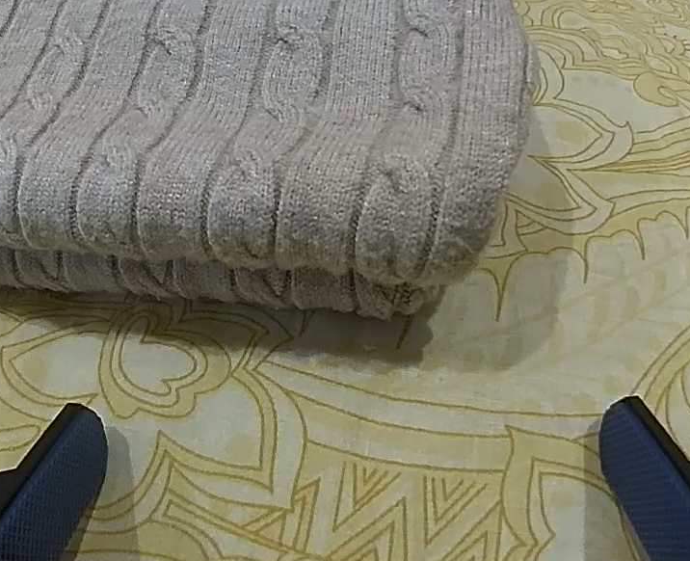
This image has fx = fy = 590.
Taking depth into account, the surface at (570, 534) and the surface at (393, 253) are 63 millimeters apart.
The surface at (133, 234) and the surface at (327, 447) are 54 millimeters apart.
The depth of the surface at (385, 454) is 110 millimeters.
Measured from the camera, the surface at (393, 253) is 96 millimeters away.
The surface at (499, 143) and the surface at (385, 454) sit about 61 millimeters from each other.
